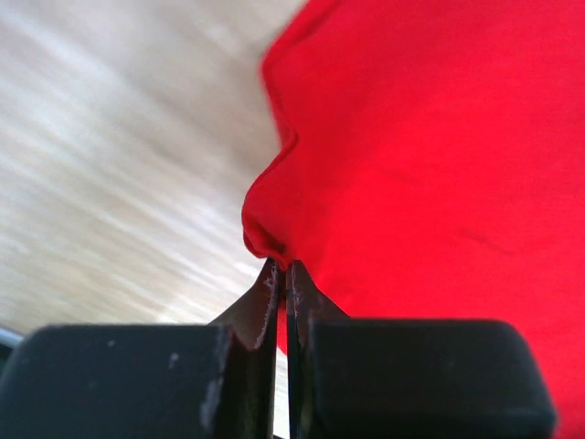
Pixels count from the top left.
In camera coordinates, pixel 506,60 has a depth of 7.6 in.
The distance separating pixel 506,60 and pixel 265,150 is roughly 5.5 in.
The camera is separated from pixel 5,146 by 7.0 in.
The estimated depth of pixel 228,412 from the camera is 1.4 in.
Pixel 543,123 is at a depth of 8.3 in.
